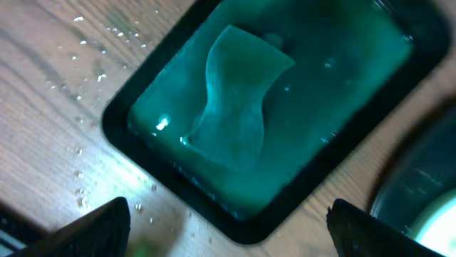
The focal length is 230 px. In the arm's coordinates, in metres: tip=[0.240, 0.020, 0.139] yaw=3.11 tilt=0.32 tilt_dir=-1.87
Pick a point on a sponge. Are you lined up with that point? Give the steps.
Sponge: at (246, 64)
Going straight down, the gripper lands at: (216, 144)
Gap right in the image ≈ 0.025 m
Gap up in the image ≈ 0.073 m
Image right, in the arm's axes = (cos(yaw), sin(yaw)) = (cos(3.11), sin(3.11)) = (-1.000, 0.032)
Image up, in the arm's axes = (-sin(yaw), cos(yaw)) = (-0.032, -1.000)
Move = gap right × image right + gap up × image up = 0.025 × (-1.000, 0.032) + 0.073 × (-0.032, -1.000) = (-0.027, -0.072) m
Target = tip + move = (0.240, 0.020) + (-0.027, -0.072) = (0.213, -0.052) m
Distance to move = √((-0.027)² + (-0.072)²) = 0.077 m
Lined up (within 0.02 m)? 0.077 ≥ 0.02, so no
